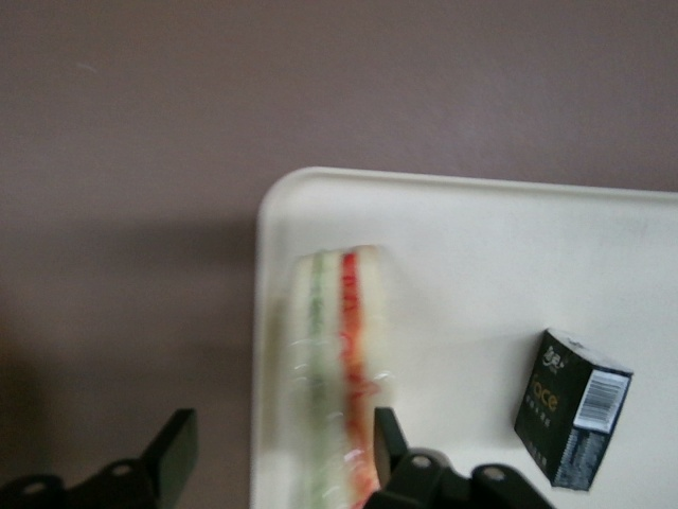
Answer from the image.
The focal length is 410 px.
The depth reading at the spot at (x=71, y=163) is 24.8 centimetres.
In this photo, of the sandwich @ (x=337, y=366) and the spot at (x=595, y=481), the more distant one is the spot at (x=595, y=481).
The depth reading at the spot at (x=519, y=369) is 27.2 centimetres.
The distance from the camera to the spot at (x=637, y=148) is 25.1 centimetres.
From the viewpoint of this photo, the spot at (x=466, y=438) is 27.9 centimetres away.
